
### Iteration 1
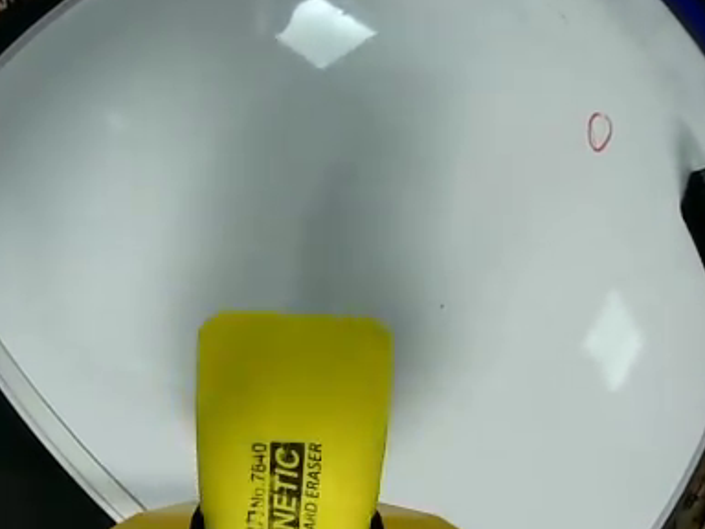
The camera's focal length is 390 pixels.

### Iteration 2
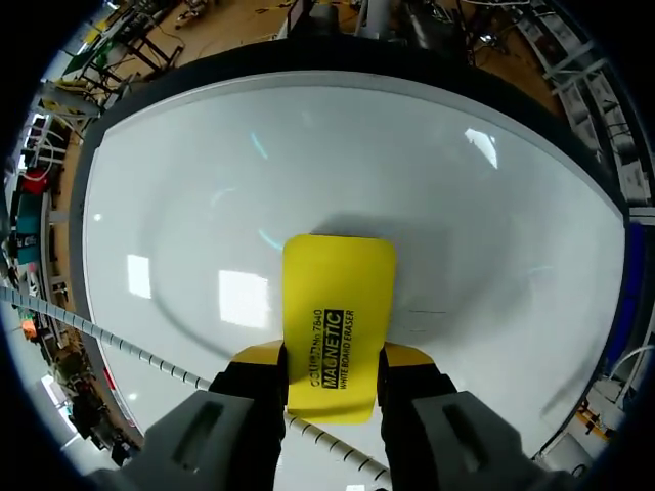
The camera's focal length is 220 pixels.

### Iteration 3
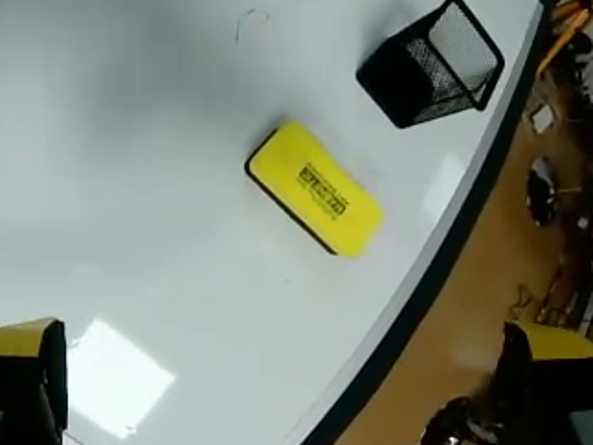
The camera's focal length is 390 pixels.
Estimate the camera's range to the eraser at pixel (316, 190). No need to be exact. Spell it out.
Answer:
twenty-eight centimetres
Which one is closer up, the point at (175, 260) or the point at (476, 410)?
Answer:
the point at (175, 260)
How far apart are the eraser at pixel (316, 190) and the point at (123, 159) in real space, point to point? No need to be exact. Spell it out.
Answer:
fourteen centimetres
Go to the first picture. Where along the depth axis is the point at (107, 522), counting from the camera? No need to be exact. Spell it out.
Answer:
twelve centimetres
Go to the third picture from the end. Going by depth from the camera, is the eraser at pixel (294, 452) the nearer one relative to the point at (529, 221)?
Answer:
yes
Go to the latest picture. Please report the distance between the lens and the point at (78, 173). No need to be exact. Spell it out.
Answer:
twenty-four centimetres
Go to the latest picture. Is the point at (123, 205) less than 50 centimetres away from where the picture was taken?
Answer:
yes
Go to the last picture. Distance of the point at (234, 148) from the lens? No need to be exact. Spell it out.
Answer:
twenty-eight centimetres
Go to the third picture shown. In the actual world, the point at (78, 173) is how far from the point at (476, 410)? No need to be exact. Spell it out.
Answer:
one hundred ninety-one centimetres
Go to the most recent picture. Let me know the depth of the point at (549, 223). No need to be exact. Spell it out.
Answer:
one hundred seventy-eight centimetres
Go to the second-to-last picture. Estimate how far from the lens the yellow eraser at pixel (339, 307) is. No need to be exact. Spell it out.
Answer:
nine centimetres
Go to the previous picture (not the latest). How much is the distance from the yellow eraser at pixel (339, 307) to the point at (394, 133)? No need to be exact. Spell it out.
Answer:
ten centimetres
